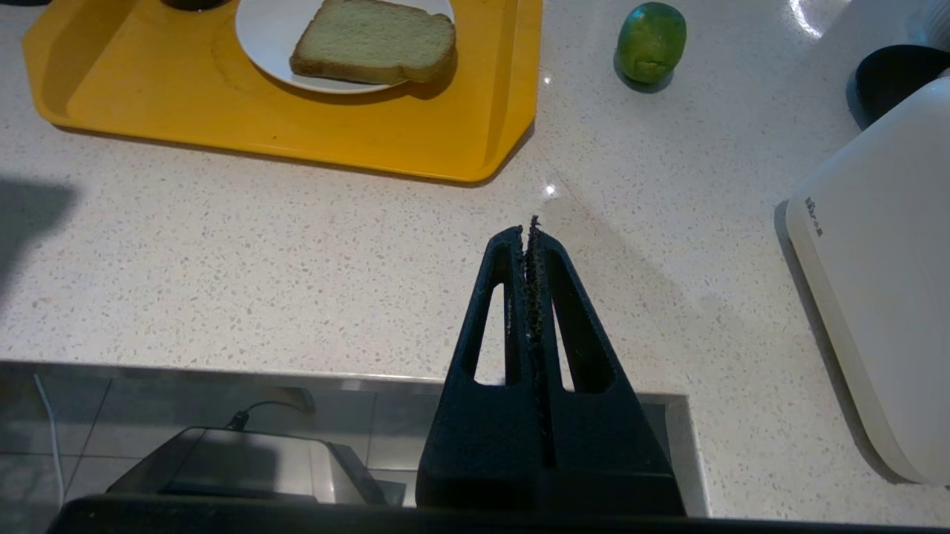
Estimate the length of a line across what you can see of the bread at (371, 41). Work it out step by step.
Physical size ≈ 13.7 cm
Endpoints: (303, 34), (454, 50)
Size in pixels = √((454 − 303)² + (50 − 34)²) = 152 px
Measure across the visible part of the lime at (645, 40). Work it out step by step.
Physical size ≈ 6.1 cm
Endpoints: (619, 34), (683, 50)
Size in pixels = √((683 − 619)² + (50 − 34)²) = 66 px
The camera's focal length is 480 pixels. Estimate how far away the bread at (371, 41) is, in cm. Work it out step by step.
Depth = focal length × physical size ÷ size in pixels = 480 × 13.7 ÷ 152 = 43.3 cm
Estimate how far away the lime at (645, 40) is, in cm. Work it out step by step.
Depth = focal length × physical size ÷ size in pixels = 480 × 6.1 ÷ 66 = 44.4 cm
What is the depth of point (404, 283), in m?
0.36
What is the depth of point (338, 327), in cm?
33.7
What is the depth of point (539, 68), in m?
0.48
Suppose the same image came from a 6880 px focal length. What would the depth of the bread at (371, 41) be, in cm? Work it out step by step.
Depth = focal length × physical size ÷ size in pixels = 6880 × 13.7 ÷ 152 = 620.1 cm
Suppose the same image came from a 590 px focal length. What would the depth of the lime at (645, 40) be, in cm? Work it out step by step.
Depth = focal length × physical size ÷ size in pixels = 590 × 6.1 ÷ 66 = 54.5 cm
